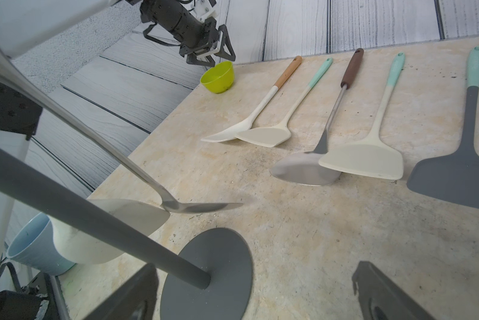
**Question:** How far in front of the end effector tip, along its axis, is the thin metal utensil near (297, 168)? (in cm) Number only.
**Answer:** 19.0

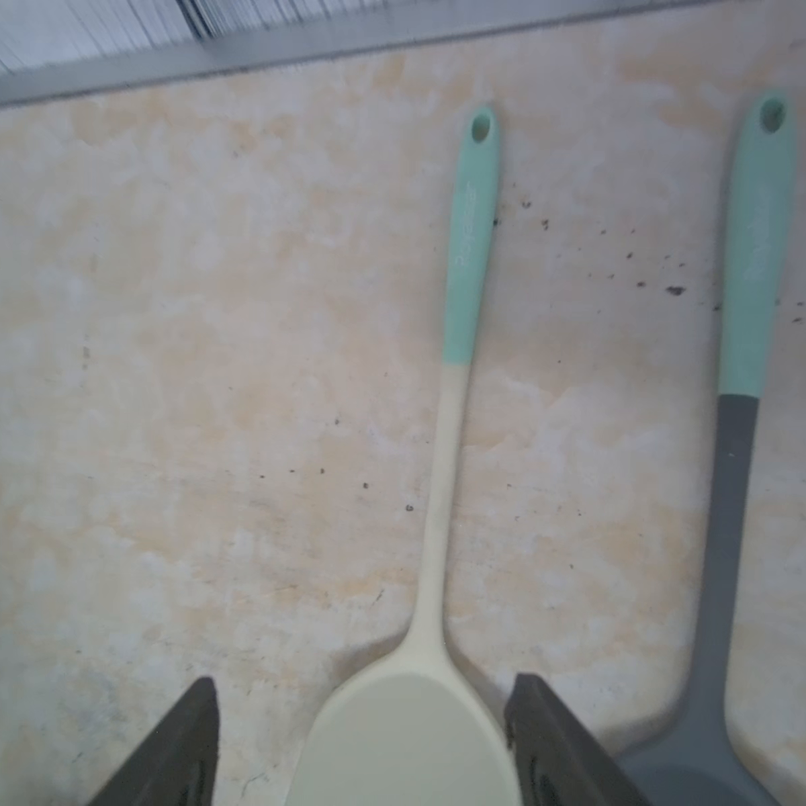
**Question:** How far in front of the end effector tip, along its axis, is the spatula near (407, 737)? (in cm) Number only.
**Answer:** 5.8

